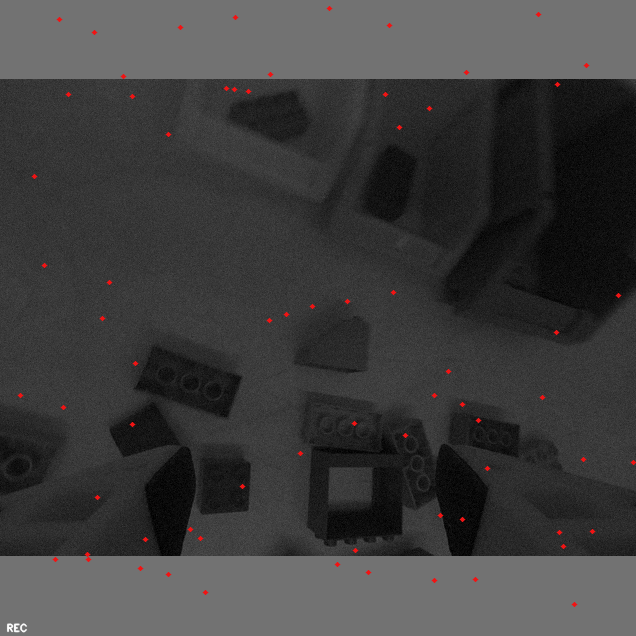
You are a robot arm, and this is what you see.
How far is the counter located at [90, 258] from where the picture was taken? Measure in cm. 26.5 centimeters
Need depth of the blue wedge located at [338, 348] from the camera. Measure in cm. 29.2 centimeters
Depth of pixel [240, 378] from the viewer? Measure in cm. 26.7 centimeters
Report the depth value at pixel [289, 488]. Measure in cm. 29.0 centimeters
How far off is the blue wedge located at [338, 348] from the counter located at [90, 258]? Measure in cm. 18.4 centimeters
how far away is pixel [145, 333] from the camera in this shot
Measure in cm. 27.0 centimeters
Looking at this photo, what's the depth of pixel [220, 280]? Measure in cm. 29.8 centimeters
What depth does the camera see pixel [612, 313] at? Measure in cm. 36.6 centimeters
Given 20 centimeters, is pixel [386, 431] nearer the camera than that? no
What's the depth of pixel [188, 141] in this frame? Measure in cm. 27.1 centimeters
